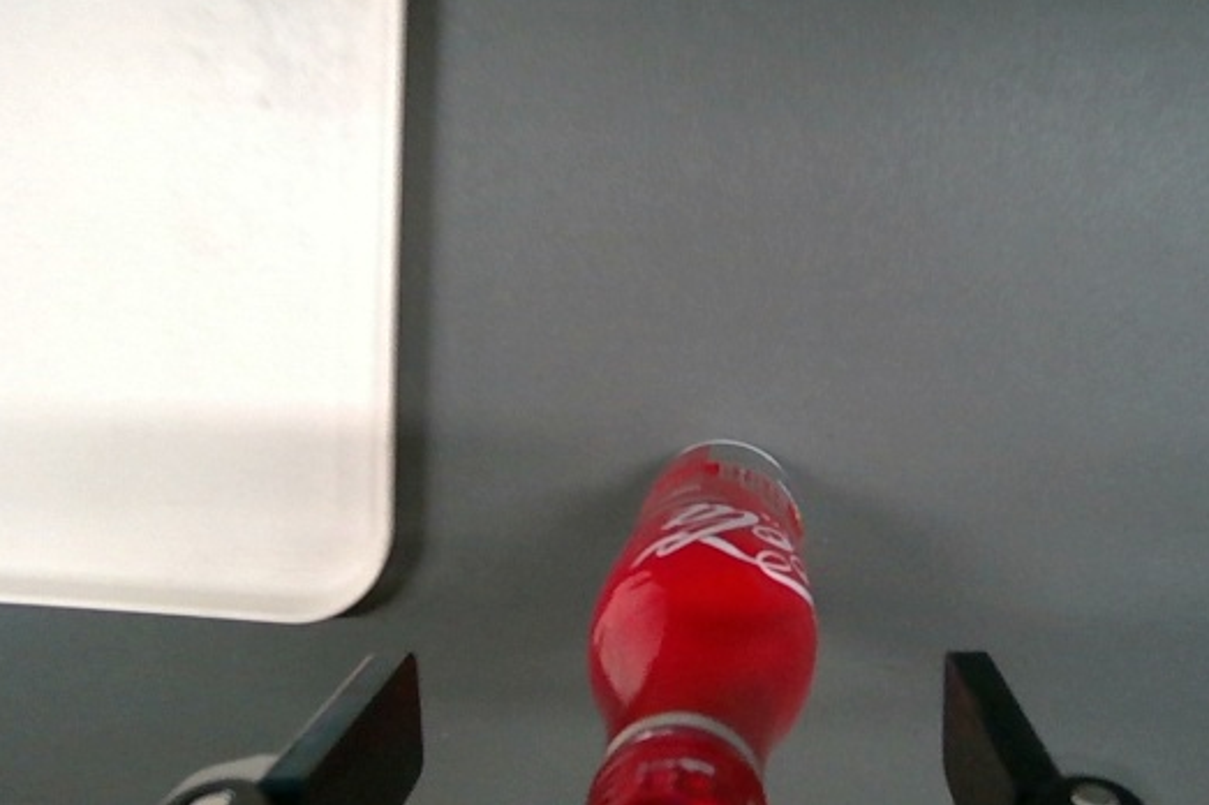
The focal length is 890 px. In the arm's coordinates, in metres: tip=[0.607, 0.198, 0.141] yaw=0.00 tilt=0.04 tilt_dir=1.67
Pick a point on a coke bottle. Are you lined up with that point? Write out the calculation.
Coke bottle: at (696, 674)
Going straight down, the gripper lands at: (671, 670)
Offset right in the picture ≈ 0.004 m
Offset up in the picture ≈ -0.003 m
Picture right, in the arm's axes = (cos(yaw), sin(yaw)) = (cos(0.00), sin(0.00)) = (1.000, 0.000)
Picture up, in the arm's axes = (-sin(yaw), cos(yaw)) = (0.000, 1.000)
Move = offset right × picture right + offset up × picture up = 0.004 × (1.000, 0.000) + (-0.003) × (0.000, 1.000) = (0.004, -0.003) m
New position = tip + move = (0.607, 0.198) + (0.004, -0.003) = (0.611, 0.195) m
Length of the move = √(0.004² + (-0.003)²) = 0.005 m
Lined up (within 0.02 m)? 0.005 < 0.02, so yes
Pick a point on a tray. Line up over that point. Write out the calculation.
Tray: at (172, 202)
Going straight down, the gripper lands at: (671, 670)
Offset right in the picture ≈ -0.179 m
Offset up in the picture ≈ 0.098 m
Picture right, in the arm's axes = (cos(yaw), sin(yaw)) = (cos(0.00), sin(0.00)) = (1.000, 0.000)
Picture up, in the arm's axes = (-sin(yaw), cos(yaw)) = (0.000, 1.000)
Move = offset right × picture right + offset up × picture up = -0.179 × (1.000, 0.000) + 0.098 × (0.000, 1.000) = (-0.179, 0.098) m
New position = tip + move = (0.607, 0.198) + (-0.179, 0.098) = (0.428, 0.296) m
Length of the move = √((-0.179)² + 0.098²) = 0.204 m
Lined up to begin with (within 0.02 m)? 0.204 ≥ 0.02, so no
